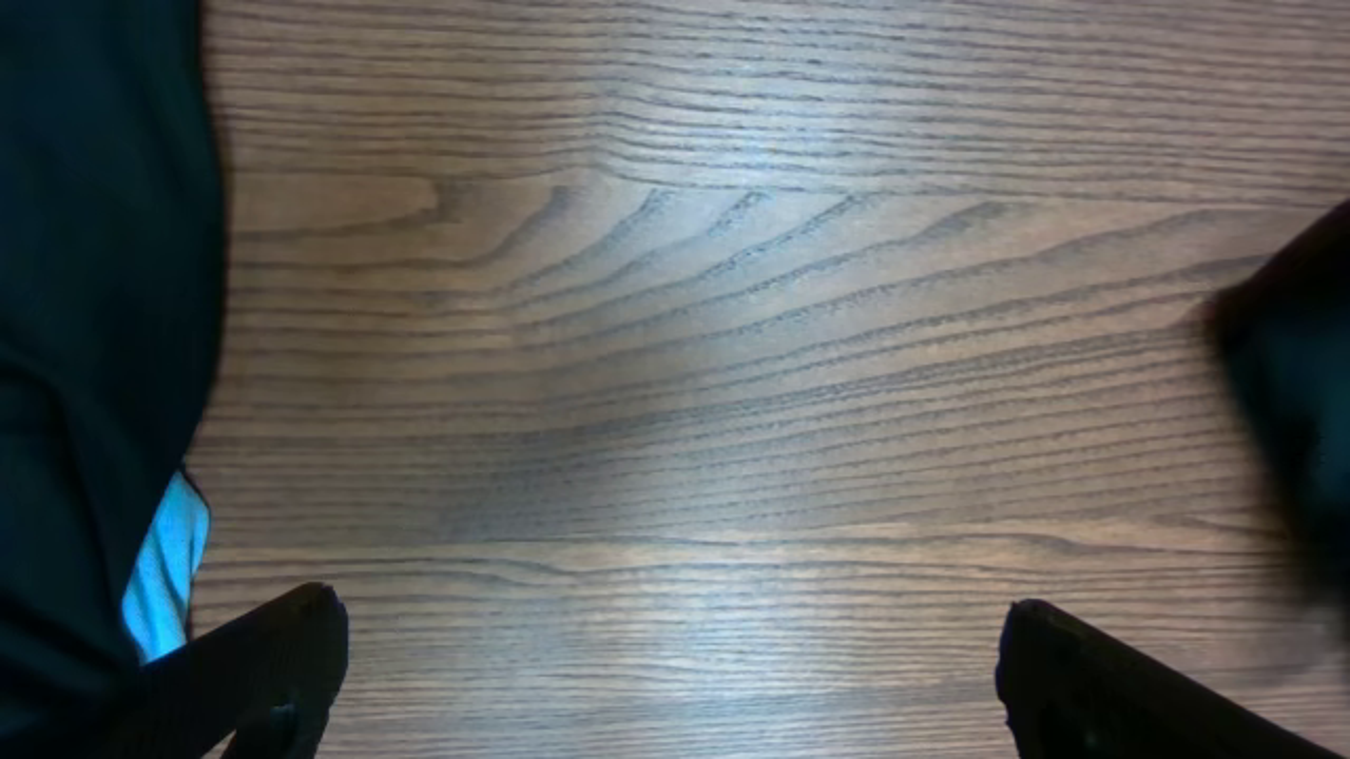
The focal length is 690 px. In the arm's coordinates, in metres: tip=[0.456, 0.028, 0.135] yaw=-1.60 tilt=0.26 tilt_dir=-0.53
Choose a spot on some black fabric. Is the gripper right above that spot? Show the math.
Black fabric: at (110, 176)
Where the gripper would land: (622, 385)
Gap right in the picture ≈ -0.139 m
Gap up in the picture ≈ 0.066 m
Picture right, in the arm's axes = (cos(yaw), sin(yaw)) = (cos(-1.60), sin(-1.60)) = (-0.029, -1.000)
Picture up, in the arm's axes = (-sin(yaw), cos(yaw)) = (1.000, -0.029)
Move = gap right × picture right + gap up × picture up = -0.139 × (-0.029, -1.000) + 0.066 × (1.000, -0.029) = (0.070, 0.137) m
Goal = tip + move = (0.456, 0.028) + (0.070, 0.137) = (0.526, 0.165) m
Distance to move = √(0.070² + 0.137²) = 0.154 m
Lined up (within 0.02 m)? 0.154 ≥ 0.02, so no
